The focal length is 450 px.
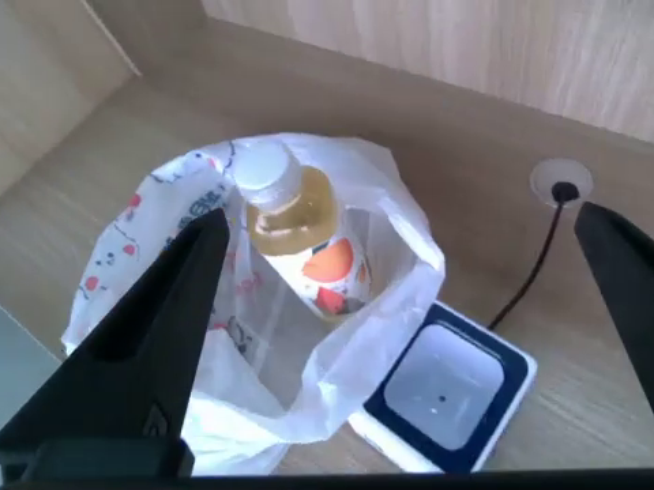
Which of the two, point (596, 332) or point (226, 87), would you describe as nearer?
point (596, 332)

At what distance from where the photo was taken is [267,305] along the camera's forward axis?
42.0 centimetres

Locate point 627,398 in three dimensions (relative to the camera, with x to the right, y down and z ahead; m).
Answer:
(0.228, 0.116, 0.315)

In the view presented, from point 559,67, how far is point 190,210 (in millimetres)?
396

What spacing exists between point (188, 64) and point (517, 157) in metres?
0.472

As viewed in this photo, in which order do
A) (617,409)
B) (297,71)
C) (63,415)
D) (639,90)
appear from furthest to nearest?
(297,71) > (639,90) > (617,409) > (63,415)

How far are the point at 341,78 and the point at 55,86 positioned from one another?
1.203 ft

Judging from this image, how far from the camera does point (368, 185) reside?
36.0 cm

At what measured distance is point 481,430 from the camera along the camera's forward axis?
27.3cm

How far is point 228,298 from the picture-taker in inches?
16.92

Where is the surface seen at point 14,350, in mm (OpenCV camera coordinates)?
(-930, 316, 1405)

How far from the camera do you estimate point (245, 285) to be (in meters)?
0.427

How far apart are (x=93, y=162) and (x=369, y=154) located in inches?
15.42

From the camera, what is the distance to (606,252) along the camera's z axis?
0.102m

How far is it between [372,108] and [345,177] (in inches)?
7.29

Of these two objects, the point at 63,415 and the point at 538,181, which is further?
the point at 538,181

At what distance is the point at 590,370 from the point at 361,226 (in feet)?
0.756

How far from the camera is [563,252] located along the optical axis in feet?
1.256

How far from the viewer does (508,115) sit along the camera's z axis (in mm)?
472

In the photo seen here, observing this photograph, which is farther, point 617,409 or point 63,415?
point 617,409

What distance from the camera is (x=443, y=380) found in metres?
0.300

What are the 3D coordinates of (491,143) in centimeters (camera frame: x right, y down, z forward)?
(17.6, -10.9, 45.9)

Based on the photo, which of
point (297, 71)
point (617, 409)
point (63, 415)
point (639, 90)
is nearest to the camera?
point (63, 415)
